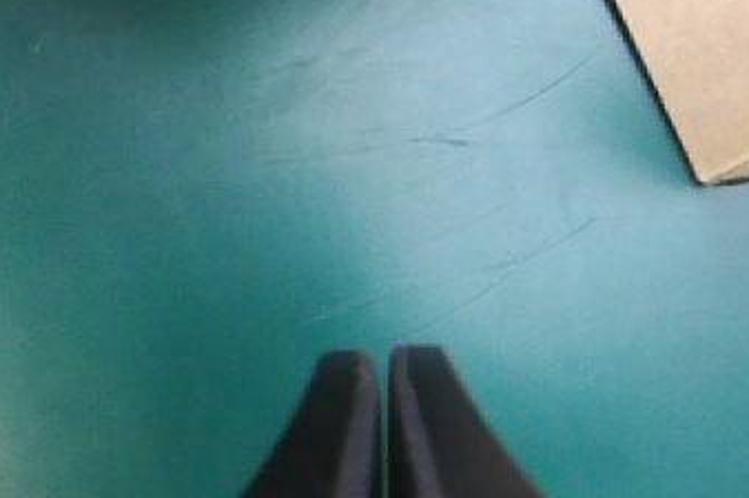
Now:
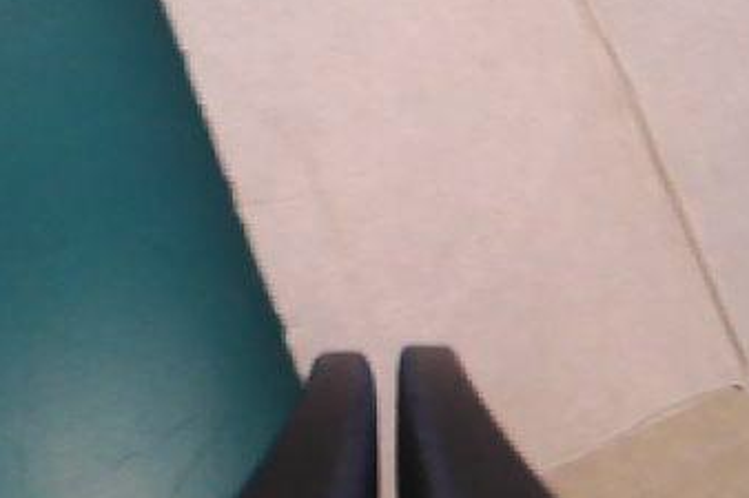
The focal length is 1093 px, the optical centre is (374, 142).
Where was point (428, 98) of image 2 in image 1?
out of view
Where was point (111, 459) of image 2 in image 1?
out of view
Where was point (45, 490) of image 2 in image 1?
out of view
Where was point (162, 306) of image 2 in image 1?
out of view
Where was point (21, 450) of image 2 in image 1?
out of view
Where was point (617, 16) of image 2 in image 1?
out of view
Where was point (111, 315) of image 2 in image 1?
out of view
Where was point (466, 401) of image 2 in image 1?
on the gripper
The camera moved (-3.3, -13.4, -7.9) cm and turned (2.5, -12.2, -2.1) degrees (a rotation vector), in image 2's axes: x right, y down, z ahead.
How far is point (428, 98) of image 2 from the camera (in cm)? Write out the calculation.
Match in image 1: out of view, so can't triangulate
Estimated depth ≈ 28.5 cm
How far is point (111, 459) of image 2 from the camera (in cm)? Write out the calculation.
Match in image 1: out of view, so can't triangulate
Estimated depth ≈ 28.5 cm
